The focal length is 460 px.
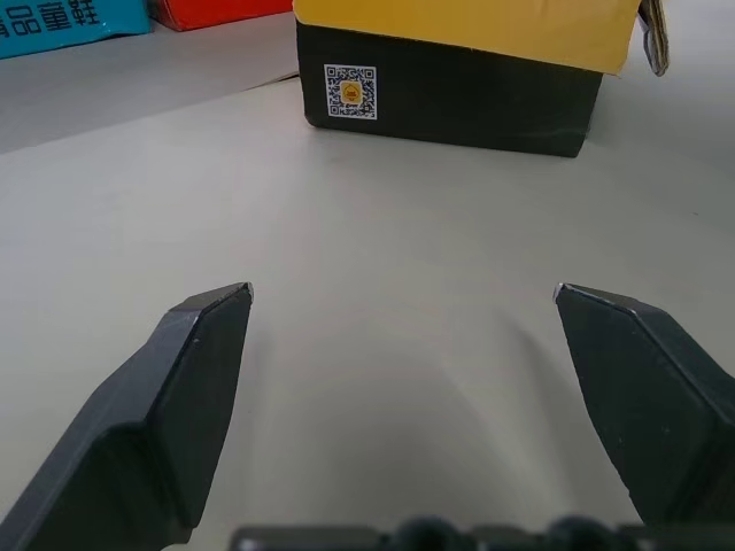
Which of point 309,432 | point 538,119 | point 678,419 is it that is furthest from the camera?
point 538,119

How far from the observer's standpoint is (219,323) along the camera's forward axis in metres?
0.082

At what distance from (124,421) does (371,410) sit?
6.7 centimetres

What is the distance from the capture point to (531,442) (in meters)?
0.108

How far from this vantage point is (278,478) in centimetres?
9.8

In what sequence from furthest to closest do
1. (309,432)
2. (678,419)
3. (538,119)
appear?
(538,119) > (309,432) > (678,419)

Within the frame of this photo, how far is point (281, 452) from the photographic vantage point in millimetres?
103

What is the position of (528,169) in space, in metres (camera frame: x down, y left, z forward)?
(-0.048, -0.072, 0.200)

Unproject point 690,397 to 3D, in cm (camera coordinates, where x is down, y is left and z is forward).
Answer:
(1.7, -4.5, 6.1)

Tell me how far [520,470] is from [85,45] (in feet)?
1.366

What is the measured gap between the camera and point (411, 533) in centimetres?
5.2

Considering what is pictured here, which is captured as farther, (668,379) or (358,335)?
(358,335)

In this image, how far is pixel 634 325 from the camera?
0.074 m

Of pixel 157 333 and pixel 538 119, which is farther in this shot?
pixel 538 119

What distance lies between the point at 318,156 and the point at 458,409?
141mm

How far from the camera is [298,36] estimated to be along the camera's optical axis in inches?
7.80

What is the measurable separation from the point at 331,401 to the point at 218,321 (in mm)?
44

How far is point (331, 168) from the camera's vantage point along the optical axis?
8.07 inches

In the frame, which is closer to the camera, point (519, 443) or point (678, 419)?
point (678, 419)

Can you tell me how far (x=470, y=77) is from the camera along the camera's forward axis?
193mm

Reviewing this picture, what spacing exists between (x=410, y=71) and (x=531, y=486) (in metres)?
0.168

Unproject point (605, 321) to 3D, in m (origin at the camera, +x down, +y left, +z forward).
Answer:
(0.008, -0.045, 0.084)

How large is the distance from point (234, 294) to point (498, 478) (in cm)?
7.2
